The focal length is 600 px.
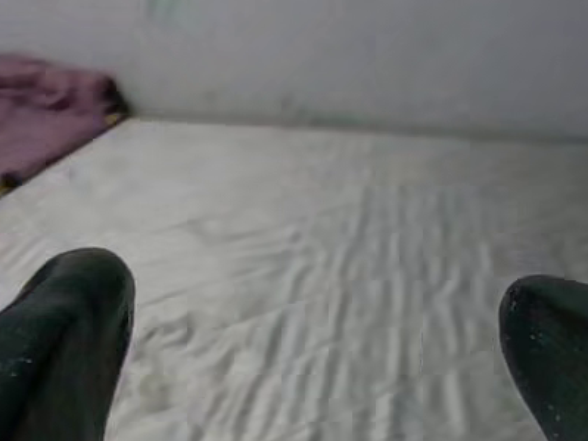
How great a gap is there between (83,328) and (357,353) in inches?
24.50

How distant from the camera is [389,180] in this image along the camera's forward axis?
112.5cm

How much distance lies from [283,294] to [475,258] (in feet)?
0.954

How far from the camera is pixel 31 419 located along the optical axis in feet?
0.204

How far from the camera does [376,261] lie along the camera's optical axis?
86.0cm

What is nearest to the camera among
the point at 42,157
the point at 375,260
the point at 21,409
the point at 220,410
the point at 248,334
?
the point at 21,409

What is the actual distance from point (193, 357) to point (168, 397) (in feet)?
0.215

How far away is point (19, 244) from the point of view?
2.989ft

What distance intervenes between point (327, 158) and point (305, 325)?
570 millimetres

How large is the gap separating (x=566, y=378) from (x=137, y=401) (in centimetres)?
58.2

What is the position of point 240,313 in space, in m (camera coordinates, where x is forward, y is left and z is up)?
(0.743, 0.067, -0.117)

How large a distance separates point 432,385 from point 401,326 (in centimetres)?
10.4

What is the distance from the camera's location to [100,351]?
8.5 centimetres

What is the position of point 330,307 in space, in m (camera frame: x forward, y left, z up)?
(0.757, -0.046, -0.111)

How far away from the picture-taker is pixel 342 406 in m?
0.600

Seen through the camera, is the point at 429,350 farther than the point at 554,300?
Yes

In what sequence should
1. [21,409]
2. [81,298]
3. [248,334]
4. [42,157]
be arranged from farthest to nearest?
[42,157] > [248,334] > [81,298] > [21,409]

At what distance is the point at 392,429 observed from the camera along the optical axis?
22.51 inches

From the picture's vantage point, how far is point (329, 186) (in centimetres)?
110.3

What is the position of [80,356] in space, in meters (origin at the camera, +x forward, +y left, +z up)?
(0.076, 0.028, -0.018)

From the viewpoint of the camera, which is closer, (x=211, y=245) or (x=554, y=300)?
(x=554, y=300)

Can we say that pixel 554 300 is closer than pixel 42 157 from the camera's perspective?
Yes

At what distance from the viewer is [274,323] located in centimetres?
72.4
